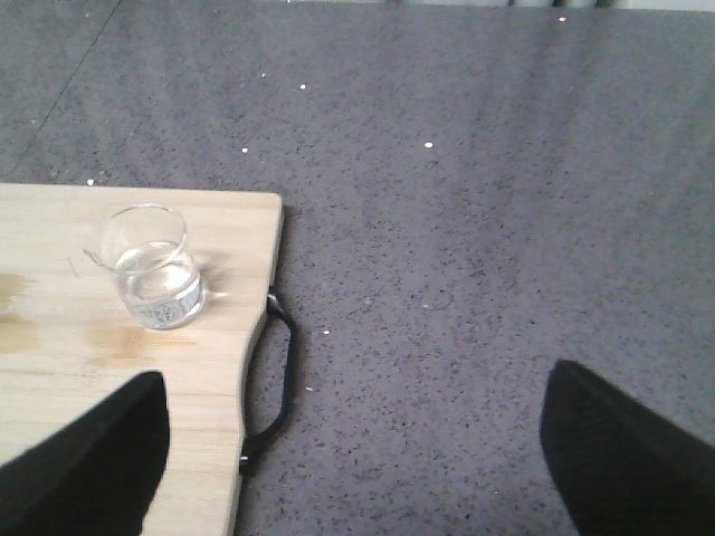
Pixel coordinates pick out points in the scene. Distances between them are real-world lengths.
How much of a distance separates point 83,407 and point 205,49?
0.38 m

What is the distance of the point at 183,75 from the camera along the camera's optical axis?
520 millimetres

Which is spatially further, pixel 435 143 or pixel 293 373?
pixel 435 143

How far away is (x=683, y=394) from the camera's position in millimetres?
325

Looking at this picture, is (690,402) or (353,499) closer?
(353,499)

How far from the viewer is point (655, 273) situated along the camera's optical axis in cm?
38.3

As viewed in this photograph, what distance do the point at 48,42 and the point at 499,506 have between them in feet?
1.89

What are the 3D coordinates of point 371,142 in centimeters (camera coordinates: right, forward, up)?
(0.8, 46.6, 9.7)

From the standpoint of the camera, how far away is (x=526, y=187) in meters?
0.43

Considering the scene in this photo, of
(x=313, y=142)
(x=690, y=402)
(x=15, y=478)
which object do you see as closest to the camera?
(x=15, y=478)

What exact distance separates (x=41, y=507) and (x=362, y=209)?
356mm

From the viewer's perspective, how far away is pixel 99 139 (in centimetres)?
46.0

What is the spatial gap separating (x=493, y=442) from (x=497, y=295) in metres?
0.10

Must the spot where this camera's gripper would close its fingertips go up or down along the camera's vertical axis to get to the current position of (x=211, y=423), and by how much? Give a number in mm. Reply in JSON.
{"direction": "down", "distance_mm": 57}

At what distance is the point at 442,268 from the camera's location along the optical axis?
0.38m

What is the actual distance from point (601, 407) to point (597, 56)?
55.1cm

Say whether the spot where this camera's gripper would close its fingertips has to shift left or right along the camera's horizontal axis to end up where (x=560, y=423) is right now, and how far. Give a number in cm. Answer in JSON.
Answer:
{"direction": "right", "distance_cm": 3.8}

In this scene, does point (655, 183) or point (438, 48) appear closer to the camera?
point (655, 183)

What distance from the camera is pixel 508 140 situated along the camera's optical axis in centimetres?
47.1

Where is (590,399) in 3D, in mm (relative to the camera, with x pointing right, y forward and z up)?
(40, 96, -25)

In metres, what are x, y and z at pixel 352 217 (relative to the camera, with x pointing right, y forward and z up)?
(-0.007, 0.411, 0.030)

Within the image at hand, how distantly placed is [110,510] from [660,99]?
0.56 metres

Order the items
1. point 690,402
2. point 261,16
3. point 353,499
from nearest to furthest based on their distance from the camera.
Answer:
point 353,499, point 690,402, point 261,16

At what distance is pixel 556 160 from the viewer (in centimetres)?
45.5

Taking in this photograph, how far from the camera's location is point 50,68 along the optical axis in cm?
52.1

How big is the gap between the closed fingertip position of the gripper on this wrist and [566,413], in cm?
4.0

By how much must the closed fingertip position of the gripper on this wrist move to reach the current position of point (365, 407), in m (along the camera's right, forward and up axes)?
(0.002, 0.200, -0.055)
